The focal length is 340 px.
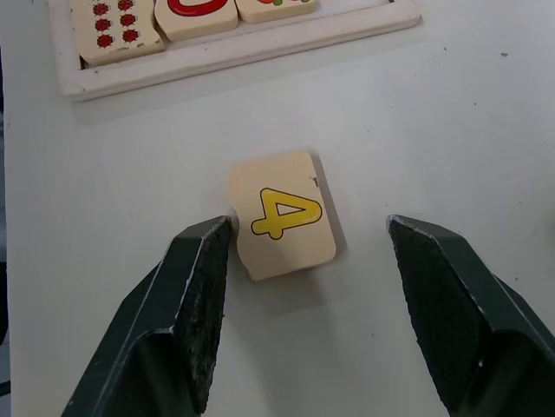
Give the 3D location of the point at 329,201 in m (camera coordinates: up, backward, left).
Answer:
(0.002, -0.106, -0.016)

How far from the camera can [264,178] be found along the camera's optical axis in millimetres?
106

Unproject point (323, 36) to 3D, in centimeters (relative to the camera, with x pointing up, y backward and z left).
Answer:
(6.0, -11.9, -1.6)

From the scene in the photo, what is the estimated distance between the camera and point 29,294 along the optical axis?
9.7 centimetres

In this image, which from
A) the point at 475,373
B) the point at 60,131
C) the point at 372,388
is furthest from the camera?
the point at 60,131

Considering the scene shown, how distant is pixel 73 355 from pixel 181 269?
52 millimetres

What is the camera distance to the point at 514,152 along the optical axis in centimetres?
11.2

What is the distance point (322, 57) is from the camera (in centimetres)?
12.0

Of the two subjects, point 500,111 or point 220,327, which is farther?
point 500,111

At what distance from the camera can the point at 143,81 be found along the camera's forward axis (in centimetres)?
11.4

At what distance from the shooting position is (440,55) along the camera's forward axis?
12.2 centimetres

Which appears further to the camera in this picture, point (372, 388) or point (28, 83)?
point (28, 83)

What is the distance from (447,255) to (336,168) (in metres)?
0.05

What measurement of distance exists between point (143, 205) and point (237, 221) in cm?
2.9

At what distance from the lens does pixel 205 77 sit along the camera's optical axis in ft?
0.38

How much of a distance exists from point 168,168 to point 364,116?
0.219 ft

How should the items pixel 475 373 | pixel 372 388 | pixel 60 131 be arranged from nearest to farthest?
1. pixel 475 373
2. pixel 372 388
3. pixel 60 131

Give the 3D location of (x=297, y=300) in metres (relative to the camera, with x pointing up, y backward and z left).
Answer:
(-0.027, -0.098, -0.006)

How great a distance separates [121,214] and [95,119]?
3.5 cm

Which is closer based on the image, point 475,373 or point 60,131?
point 475,373

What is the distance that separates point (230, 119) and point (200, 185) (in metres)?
0.03

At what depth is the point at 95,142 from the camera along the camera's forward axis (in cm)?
11.0

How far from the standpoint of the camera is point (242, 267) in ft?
0.33
